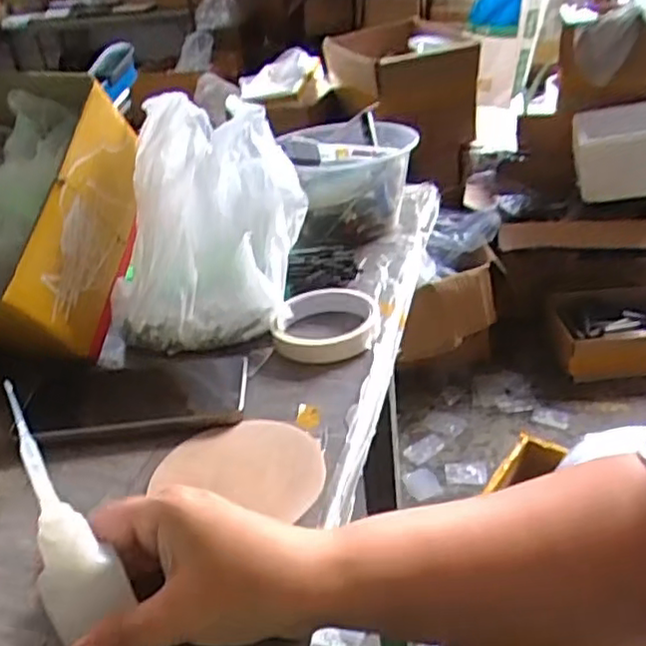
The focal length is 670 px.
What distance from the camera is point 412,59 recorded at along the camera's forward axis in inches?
55.04

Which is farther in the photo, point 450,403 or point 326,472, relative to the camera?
point 450,403

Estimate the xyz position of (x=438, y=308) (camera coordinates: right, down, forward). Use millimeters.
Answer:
(246, -31, 1438)

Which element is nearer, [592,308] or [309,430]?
[309,430]

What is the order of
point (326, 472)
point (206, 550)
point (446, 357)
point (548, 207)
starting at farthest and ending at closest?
point (548, 207) > point (446, 357) > point (326, 472) > point (206, 550)

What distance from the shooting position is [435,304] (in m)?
1.433

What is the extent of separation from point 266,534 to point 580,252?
136.7cm

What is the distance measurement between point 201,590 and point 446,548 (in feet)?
0.359

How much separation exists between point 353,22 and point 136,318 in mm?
1103

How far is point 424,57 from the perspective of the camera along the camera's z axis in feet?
4.610

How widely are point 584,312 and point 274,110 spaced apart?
861mm

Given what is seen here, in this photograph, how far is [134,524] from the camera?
0.307 m

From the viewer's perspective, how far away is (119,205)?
0.541 m

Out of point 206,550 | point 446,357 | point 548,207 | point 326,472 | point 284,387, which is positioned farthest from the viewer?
point 548,207

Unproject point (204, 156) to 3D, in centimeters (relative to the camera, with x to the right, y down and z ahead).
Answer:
(-9.4, -13.2, 53.3)

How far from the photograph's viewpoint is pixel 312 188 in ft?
2.115

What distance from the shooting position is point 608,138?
132.6 centimetres

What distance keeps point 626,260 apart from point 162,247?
127.9 centimetres

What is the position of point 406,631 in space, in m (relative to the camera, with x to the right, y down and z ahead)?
(0.038, 0.142, 0.309)

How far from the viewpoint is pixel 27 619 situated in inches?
13.35

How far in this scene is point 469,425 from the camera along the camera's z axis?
1504 millimetres

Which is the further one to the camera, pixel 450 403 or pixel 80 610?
pixel 450 403

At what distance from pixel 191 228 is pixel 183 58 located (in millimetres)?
1606
